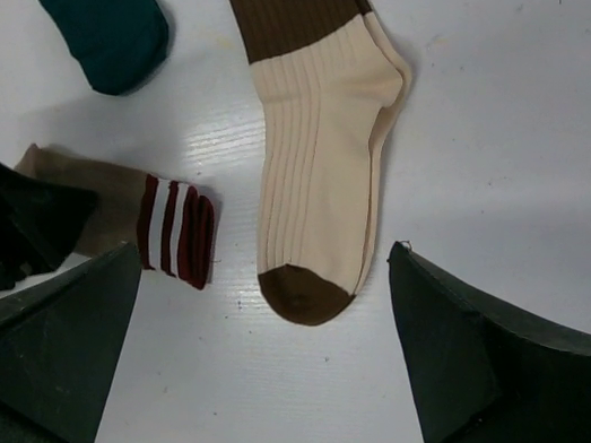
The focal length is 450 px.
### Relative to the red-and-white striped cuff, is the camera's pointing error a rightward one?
yes

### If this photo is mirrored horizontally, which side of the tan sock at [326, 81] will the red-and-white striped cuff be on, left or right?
right

